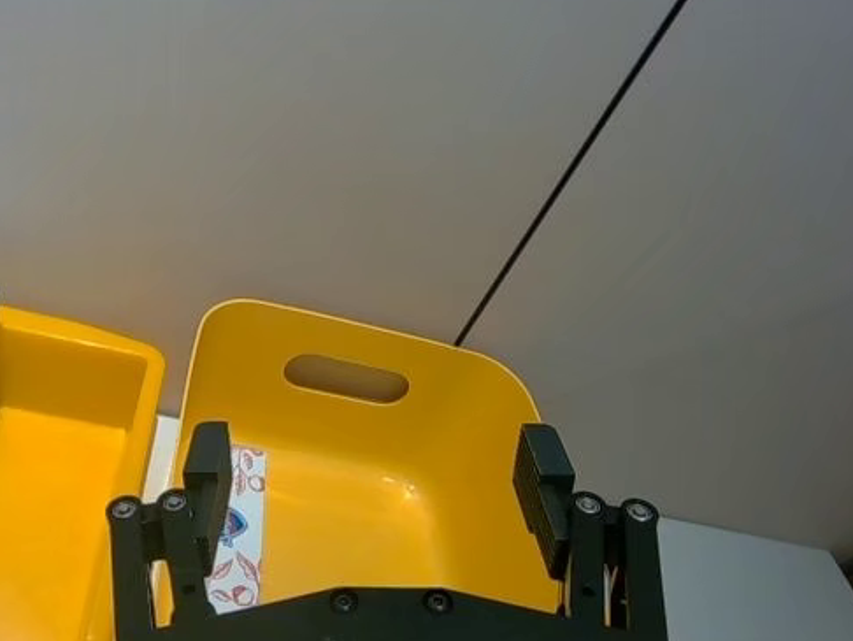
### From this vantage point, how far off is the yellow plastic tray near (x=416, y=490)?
The camera is 478 mm from the yellow plastic tray near (x=416, y=490).

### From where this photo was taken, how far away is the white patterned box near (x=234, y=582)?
Its depth is about 392 mm.

